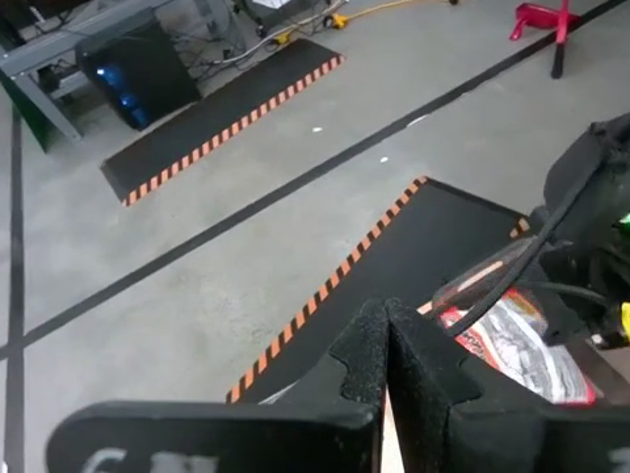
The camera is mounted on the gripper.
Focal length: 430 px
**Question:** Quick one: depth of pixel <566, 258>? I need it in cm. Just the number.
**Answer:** 28.5

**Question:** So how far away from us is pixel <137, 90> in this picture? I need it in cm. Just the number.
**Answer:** 243.1

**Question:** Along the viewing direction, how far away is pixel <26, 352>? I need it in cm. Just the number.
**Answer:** 174.6

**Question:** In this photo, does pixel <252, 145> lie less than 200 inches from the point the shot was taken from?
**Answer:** yes

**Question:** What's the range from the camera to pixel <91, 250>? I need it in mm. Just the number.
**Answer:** 2024

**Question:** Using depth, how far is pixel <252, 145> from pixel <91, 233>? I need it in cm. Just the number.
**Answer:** 88.3

